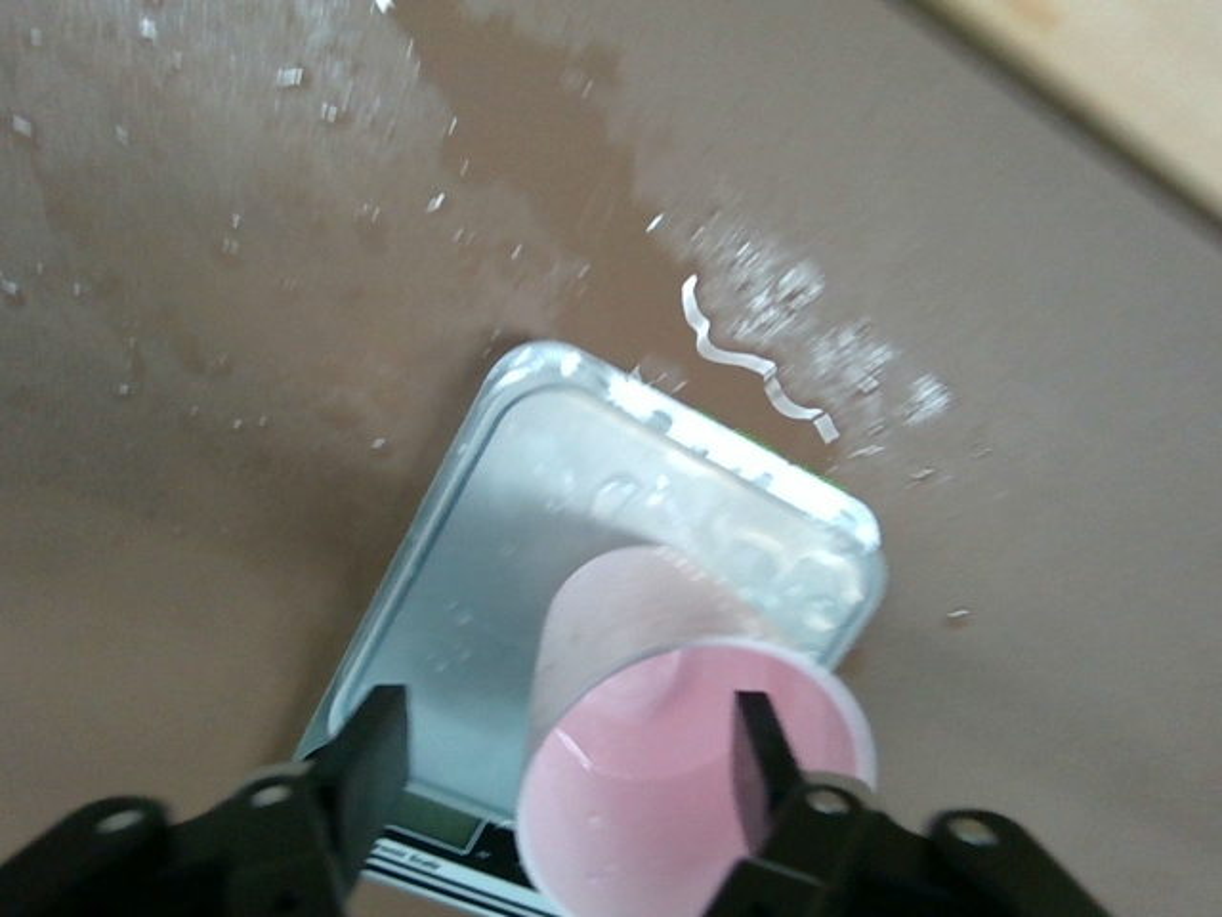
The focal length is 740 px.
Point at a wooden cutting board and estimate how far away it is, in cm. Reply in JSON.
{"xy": [1135, 65], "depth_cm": 24.0}
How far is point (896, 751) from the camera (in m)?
0.31
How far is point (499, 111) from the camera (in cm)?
22.6
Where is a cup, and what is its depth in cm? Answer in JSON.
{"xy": [631, 830], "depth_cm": 18.4}
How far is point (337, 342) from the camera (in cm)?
23.8
